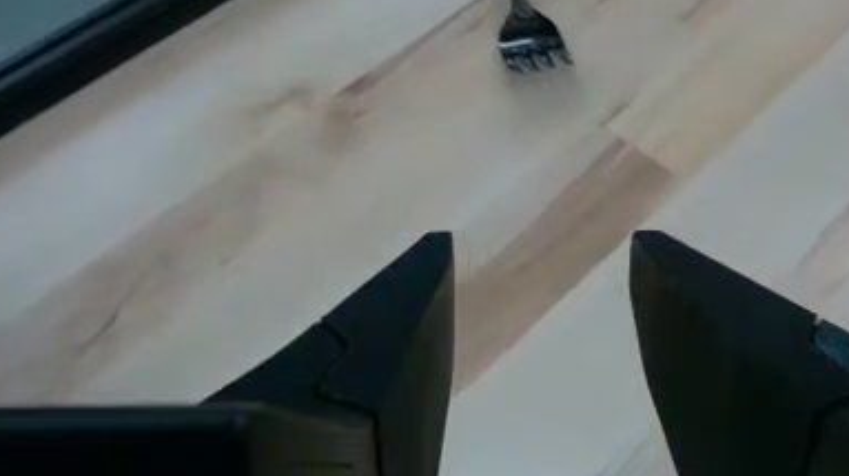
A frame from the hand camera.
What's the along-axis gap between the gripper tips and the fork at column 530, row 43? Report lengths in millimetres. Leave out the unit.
198
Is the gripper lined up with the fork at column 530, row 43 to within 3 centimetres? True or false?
true
